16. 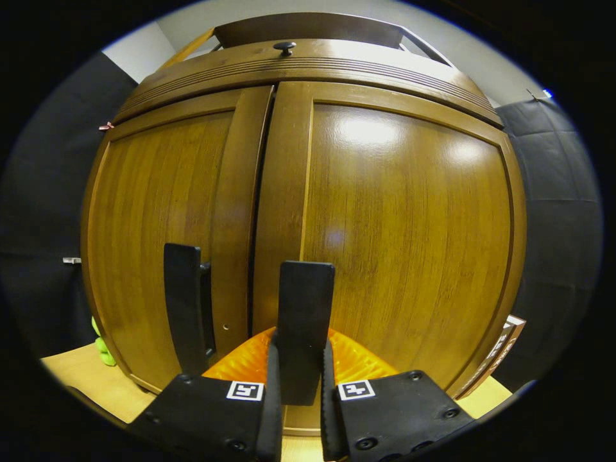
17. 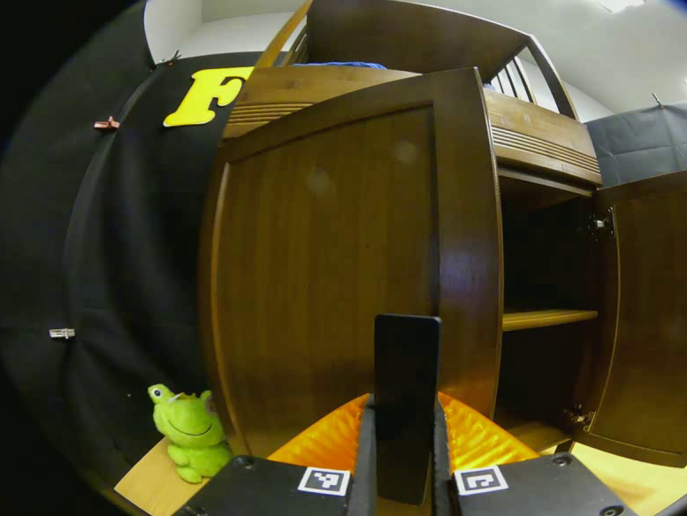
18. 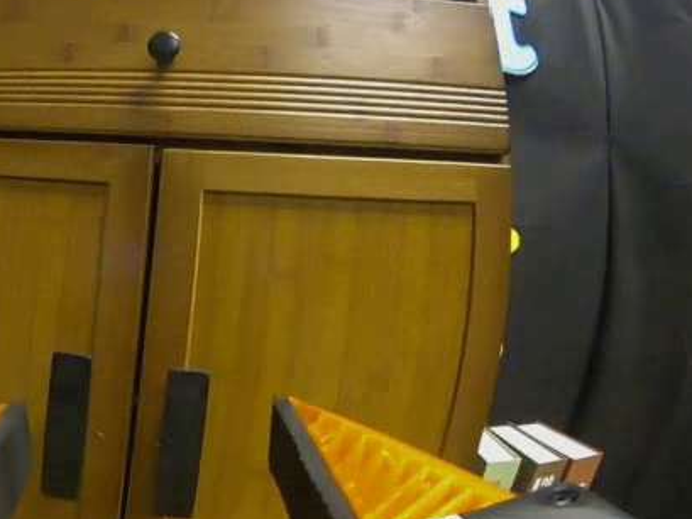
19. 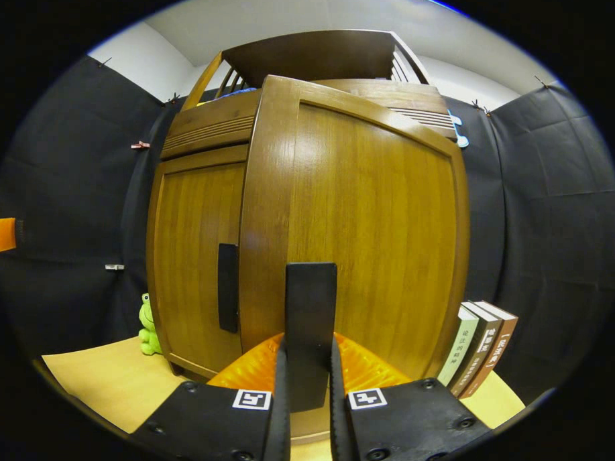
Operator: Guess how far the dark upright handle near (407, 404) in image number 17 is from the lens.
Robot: roughly 0.10 metres
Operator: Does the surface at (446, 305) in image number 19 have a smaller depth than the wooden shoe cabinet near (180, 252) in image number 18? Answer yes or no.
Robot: yes
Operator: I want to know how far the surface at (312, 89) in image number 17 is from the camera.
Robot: roughly 0.30 metres
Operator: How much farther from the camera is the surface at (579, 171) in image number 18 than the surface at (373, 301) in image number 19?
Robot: 0.94 metres
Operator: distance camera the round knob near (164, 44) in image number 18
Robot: roughly 0.36 metres
